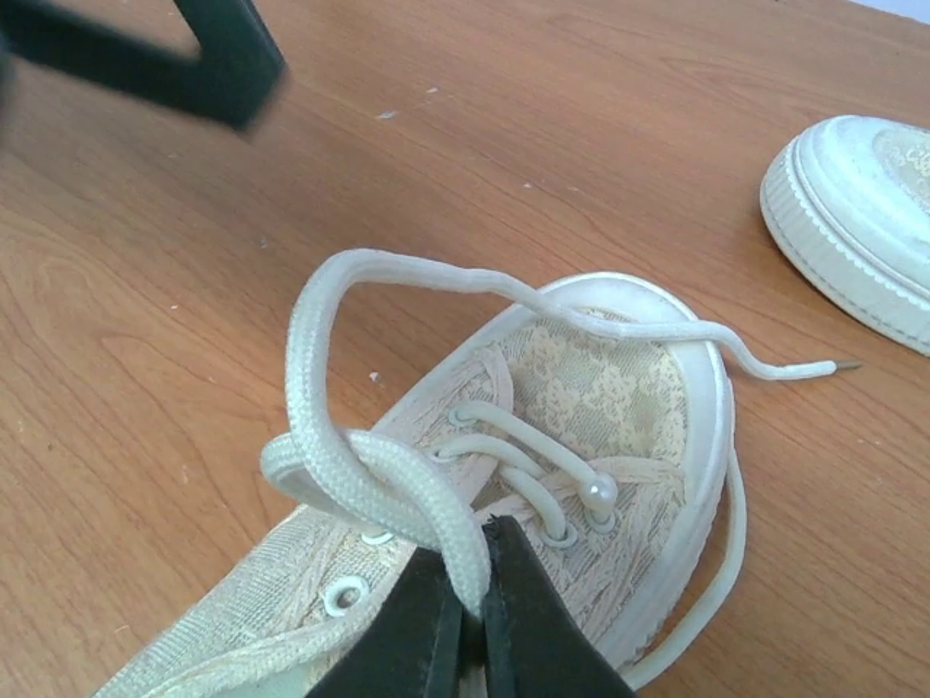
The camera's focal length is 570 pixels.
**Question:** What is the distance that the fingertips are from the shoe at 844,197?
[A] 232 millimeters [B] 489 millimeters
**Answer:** A

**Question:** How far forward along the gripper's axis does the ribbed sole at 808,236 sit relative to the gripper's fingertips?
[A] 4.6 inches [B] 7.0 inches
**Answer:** B

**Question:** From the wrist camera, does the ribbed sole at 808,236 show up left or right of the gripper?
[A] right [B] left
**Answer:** A

